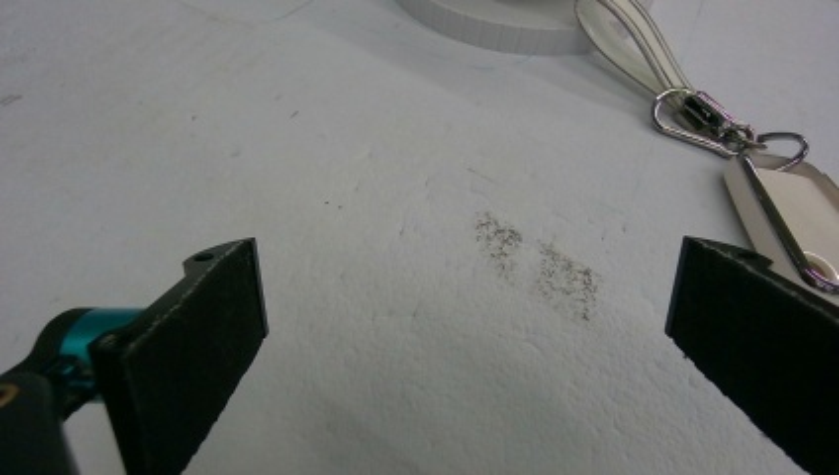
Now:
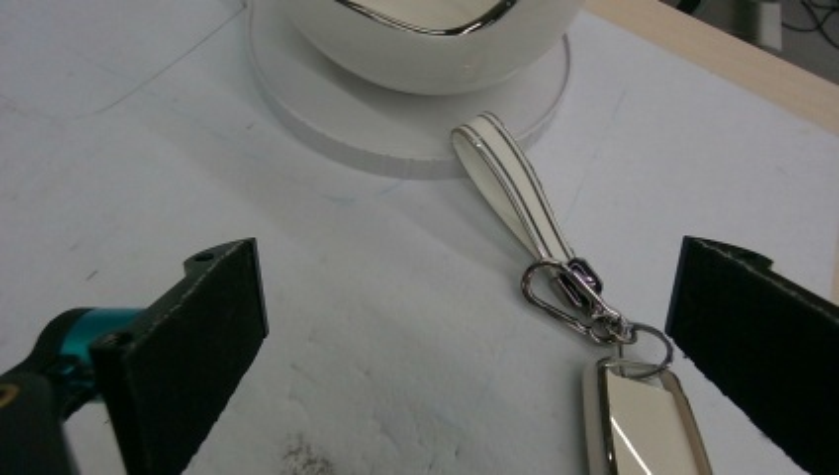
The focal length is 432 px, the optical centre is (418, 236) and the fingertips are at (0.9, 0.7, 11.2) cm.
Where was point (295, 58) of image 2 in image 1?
out of view
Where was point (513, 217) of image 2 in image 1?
[634, 65]
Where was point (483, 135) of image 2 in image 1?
out of view
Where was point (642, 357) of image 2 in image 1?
[777, 154]
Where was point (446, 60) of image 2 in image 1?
out of view
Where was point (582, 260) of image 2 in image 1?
[702, 91]
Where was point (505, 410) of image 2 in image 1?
[659, 201]
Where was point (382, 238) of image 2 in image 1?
[524, 91]
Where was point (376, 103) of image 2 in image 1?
out of view
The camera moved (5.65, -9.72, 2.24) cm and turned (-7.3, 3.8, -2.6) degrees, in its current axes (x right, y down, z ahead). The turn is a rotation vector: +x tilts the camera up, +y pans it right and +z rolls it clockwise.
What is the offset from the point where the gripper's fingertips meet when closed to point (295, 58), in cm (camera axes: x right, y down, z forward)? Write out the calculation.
Match in image 1: out of view, so can't triangulate
Depth by eye ~ 20.3 cm
Right of the camera = (x - centre x) * depth / focal length = (295 - 418) * 20.3 / 432 = -5.8 cm
Down from the camera = (y - centre y) * depth / focal length = (58 - 236) * 20.3 / 432 = -8.4 cm
From the fingertips = (right, down, depth) - fingertips = (-5.8, -8.4, 20.3) - (0.9, 0.7, 11.2) = (-6.7, -9.1, 9.1) cm
Between the fingers? no
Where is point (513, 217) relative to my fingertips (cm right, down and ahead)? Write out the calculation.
Match in image 1: (634, 65)
Lens distortion: small
With the camera's turn undone = (634, 65) rotated by (7.3, -3.8, 2.6) degrees = (620, 14)
Shift in y = 14 - 217 = -203 px
Pixels from centre = 14 - 236 = -222 px
Depth = (focal length * move down - pixels from centre * move ahead) / shift = (432 * (-9.72) - (-222) * 2.24) / (-203) = (-4199.04 - (-497.28)) / (-203) = -3701.76 / (-203) = 18.2 cm
Right of the camera = (x - centre x) * depth / focal length = (513 - 418) * 18.2 / 432 = 4.0 cm
Down from the camera = (y - centre y) * depth / focal length = (217 - 236) * 18.2 / 432 = -0.8 cm
From the fingertips = (right, down, depth) - fingertips = (4.0, -0.8, 18.2) - (0.9, 0.7, 11.2) = (3.1, -1.5, 7.0) cm
Between the fingers? no
